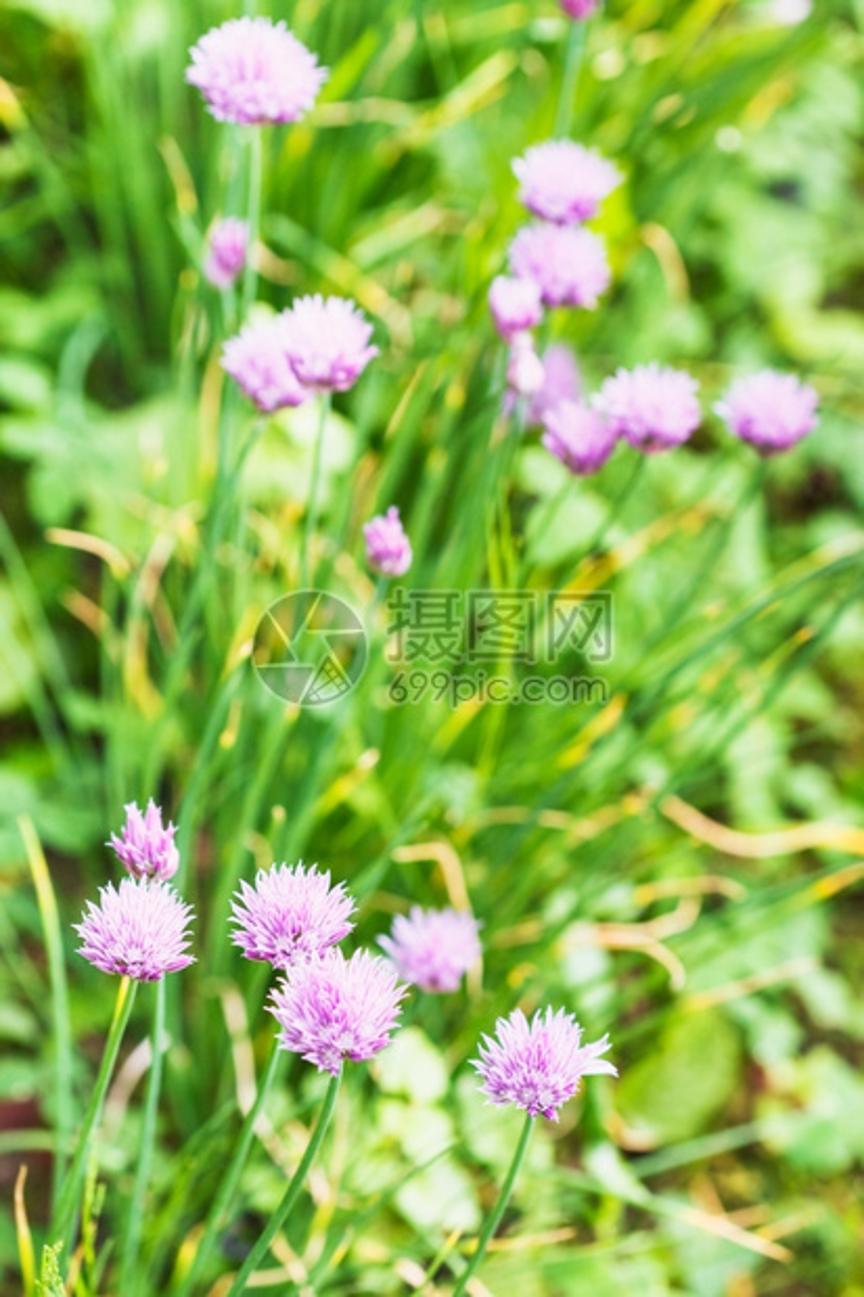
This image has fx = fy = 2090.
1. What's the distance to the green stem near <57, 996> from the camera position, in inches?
about 19.3 in
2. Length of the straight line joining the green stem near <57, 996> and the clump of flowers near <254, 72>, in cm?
about 22.4 cm
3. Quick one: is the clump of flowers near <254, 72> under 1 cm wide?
no
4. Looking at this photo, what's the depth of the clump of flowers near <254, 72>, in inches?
about 19.6 in
